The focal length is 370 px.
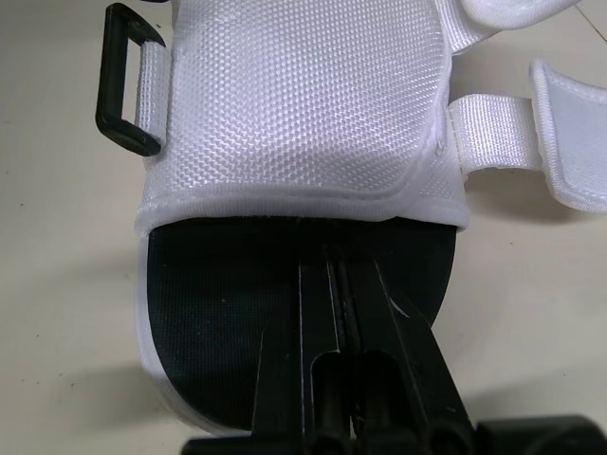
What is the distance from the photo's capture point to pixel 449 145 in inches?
4.79

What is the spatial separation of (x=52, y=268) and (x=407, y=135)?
0.123 m

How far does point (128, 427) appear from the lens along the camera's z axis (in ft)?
0.364

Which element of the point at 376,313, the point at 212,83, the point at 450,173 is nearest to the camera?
the point at 376,313

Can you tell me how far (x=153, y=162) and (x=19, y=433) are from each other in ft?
0.286

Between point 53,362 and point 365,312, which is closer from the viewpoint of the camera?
point 365,312

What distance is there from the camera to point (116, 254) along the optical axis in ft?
0.436

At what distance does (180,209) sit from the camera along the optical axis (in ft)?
0.278

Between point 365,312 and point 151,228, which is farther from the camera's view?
point 151,228

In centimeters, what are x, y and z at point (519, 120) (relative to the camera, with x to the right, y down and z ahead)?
(7.3, -3.7, 12.4)

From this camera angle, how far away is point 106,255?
13.2 cm

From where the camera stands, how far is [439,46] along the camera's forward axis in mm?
110

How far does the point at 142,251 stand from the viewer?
9.5 centimetres

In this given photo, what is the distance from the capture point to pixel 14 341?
0.113m

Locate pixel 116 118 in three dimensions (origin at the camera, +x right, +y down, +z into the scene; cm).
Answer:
(-4.0, -2.3, 7.8)

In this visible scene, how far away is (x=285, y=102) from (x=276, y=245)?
0.035 meters

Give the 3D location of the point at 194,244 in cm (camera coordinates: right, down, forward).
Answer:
(-2.8, 0.4, 9.5)

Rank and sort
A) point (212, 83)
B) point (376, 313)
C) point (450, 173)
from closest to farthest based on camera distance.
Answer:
point (376, 313), point (212, 83), point (450, 173)

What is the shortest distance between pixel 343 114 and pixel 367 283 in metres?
0.044

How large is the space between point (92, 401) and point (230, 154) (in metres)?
0.089

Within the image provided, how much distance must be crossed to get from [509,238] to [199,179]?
13.8 centimetres

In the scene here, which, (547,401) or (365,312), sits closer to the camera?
(365,312)

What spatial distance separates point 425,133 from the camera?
0.335 ft
